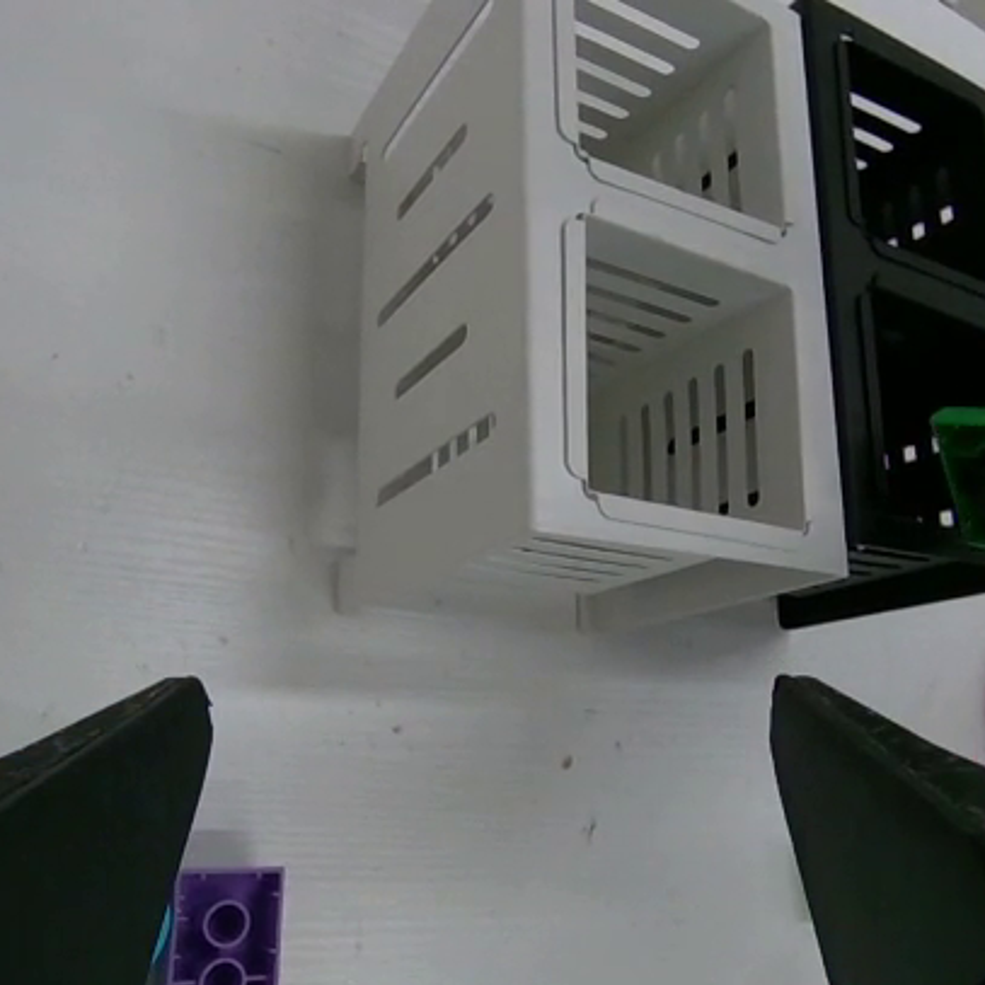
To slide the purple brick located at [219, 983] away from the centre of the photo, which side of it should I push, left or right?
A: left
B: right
B
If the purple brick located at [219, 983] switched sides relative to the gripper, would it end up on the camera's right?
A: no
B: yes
B
